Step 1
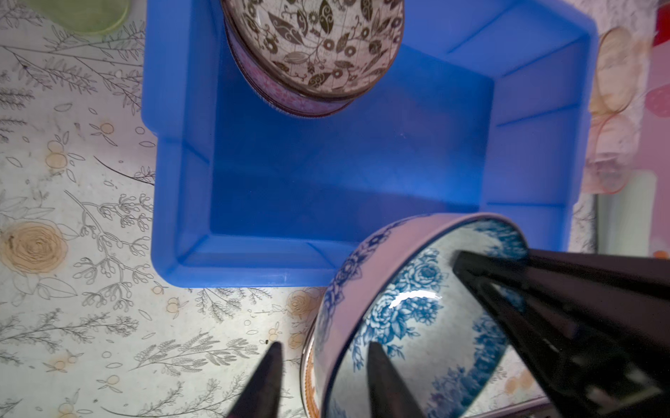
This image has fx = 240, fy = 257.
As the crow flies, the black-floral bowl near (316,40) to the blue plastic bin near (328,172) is 10.7 cm.
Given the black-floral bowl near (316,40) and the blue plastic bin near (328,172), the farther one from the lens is the blue plastic bin.
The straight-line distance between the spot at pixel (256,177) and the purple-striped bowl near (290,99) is 9.2 cm.
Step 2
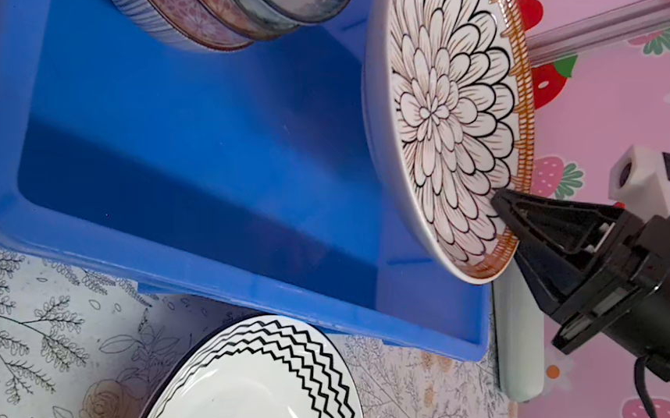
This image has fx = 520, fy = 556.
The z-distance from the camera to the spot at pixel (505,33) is 39.4 cm.
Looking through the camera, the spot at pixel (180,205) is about 29.8 cm away.
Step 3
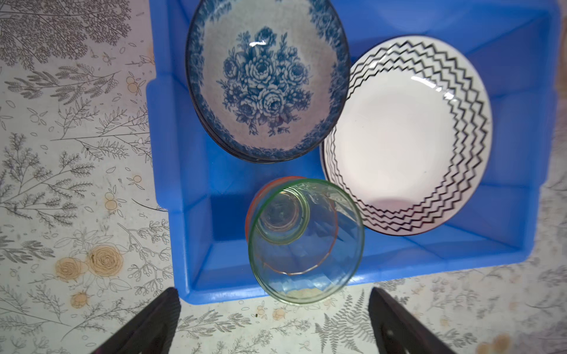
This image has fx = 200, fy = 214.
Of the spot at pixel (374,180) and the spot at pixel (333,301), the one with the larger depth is the spot at pixel (333,301).
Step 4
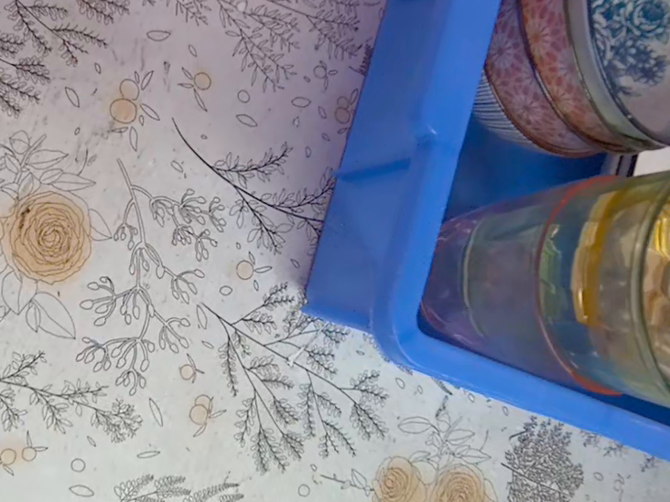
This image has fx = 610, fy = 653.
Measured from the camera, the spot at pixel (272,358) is 31.5 cm away.
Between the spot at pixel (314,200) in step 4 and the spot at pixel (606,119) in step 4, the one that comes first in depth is the spot at pixel (606,119) in step 4.
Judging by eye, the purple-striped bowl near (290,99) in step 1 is 15.8 cm from the camera.
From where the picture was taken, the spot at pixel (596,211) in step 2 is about 37.3 cm away.
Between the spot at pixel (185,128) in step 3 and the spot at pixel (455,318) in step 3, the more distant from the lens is the spot at pixel (455,318) in step 3.
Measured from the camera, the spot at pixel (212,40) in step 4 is 29.6 cm away.
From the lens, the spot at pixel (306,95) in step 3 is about 18.2 cm away.
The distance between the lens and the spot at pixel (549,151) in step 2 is 90.4 cm.
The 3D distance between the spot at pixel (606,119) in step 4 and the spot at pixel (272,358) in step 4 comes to 17.5 cm.
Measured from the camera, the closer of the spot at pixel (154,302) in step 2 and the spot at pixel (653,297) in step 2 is the spot at pixel (154,302) in step 2.
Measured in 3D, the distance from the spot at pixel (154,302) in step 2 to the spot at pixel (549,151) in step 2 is 77.1 cm.
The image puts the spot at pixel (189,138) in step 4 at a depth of 29.1 cm.
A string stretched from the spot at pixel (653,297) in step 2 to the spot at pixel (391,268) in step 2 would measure 18.9 cm.
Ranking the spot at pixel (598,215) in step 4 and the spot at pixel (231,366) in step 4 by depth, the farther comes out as the spot at pixel (231,366) in step 4.
